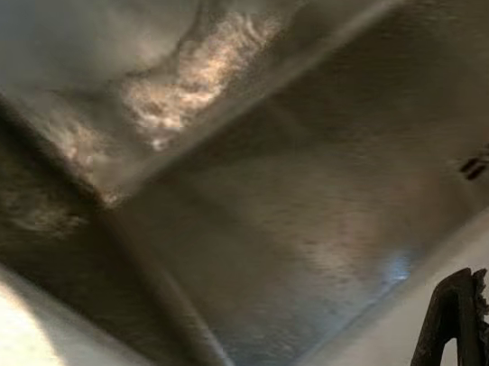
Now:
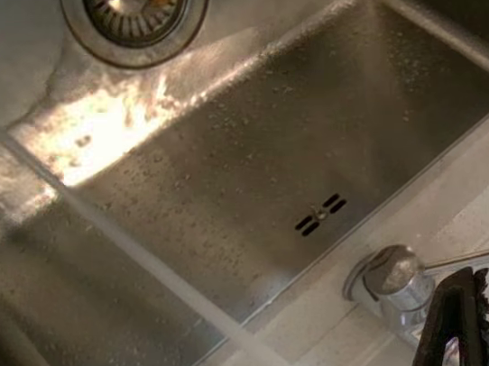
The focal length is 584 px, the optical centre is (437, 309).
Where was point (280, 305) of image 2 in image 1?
[443, 257]
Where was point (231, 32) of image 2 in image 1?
out of view
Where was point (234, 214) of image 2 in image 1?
[390, 154]
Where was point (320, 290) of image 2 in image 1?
[486, 243]
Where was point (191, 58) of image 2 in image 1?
out of view
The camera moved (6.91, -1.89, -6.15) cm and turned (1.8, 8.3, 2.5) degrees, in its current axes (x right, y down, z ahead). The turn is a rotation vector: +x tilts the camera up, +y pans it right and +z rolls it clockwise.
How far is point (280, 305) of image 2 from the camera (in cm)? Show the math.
Same point in image 1: (443, 257)
Lens distortion: small
Without the rotation = (443, 257) rotated by (-1.8, -8.3, -2.5) degrees = (356, 277)
Parallax in x = 356 - 280 = 76 px
Pixels from centre = 356 - 437 = -81 px
Depth = (focal length * move right - pixels from centre * move ahead) / parallax = (584 * 6.91 - (-81) * (-6.15)) / 76 = (4035.44 - 498.15) / 76 = 3537.29 / 76 = 46.5 cm
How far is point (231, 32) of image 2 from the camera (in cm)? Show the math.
Same point in image 1: out of view, so can't triangulate
Depth ≈ 51.4 cm
